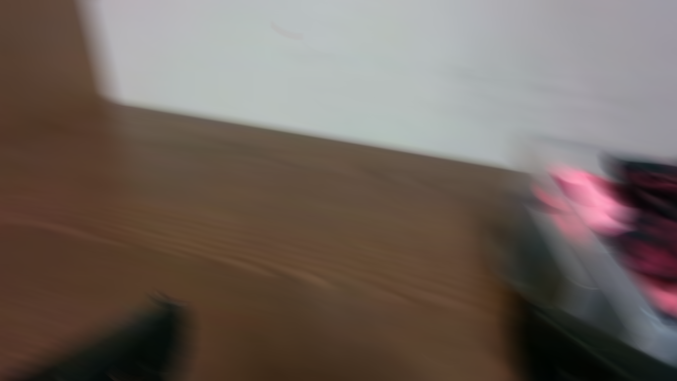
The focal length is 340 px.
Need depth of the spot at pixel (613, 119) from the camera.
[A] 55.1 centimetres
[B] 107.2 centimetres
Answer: [A]
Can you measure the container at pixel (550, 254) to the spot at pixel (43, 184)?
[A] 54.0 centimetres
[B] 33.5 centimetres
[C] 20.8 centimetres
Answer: [A]
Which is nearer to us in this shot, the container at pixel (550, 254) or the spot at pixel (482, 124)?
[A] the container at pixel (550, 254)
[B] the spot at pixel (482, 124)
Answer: [A]
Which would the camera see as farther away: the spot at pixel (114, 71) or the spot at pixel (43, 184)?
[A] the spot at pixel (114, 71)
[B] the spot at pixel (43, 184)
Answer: [A]
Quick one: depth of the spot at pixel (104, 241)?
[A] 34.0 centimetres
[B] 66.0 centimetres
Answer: [A]
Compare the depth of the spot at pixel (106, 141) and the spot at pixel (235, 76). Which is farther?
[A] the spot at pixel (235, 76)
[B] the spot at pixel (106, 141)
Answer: [A]
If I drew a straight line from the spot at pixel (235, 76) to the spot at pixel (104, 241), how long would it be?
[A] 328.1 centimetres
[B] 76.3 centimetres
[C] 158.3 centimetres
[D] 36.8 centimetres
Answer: [D]
